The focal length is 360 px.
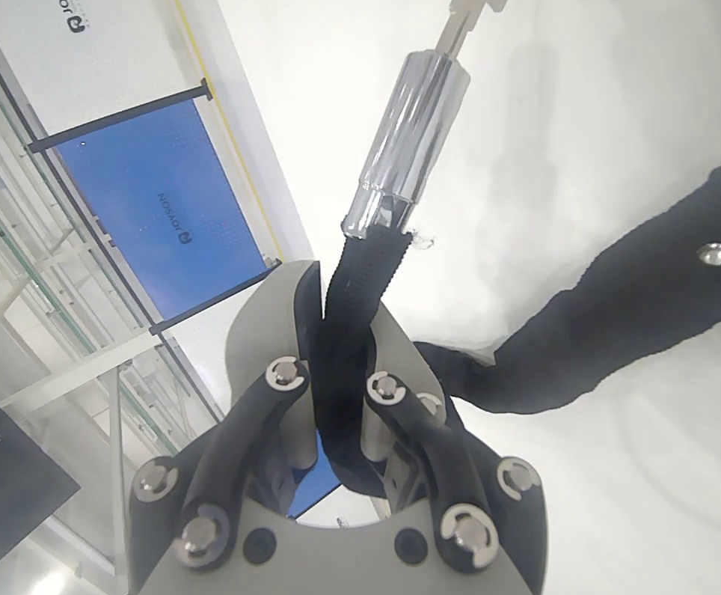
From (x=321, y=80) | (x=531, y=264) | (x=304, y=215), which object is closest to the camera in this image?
(x=531, y=264)

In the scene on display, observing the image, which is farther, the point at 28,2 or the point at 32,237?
the point at 32,237

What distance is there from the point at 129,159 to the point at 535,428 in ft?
9.287

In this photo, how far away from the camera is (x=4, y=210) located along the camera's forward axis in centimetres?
440.3

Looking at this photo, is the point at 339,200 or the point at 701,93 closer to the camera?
the point at 701,93

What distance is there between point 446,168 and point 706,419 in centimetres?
14.2

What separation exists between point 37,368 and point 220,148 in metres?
4.048

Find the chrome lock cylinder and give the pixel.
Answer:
[413, 141]

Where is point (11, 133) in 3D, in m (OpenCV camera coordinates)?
(-4.671, -2.201, 4.262)

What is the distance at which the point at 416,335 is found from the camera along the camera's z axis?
0.284 meters

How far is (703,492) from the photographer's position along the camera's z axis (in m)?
0.138

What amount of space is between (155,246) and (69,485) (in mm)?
2258

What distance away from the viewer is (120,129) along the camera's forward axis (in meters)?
2.196

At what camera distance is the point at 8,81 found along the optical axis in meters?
1.851

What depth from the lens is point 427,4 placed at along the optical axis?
5.44 inches

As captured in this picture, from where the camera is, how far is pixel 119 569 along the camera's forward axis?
4.379m

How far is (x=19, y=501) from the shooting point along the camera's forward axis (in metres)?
2.530

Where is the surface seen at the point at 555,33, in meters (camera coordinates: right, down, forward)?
(0.060, -0.081, 0.109)
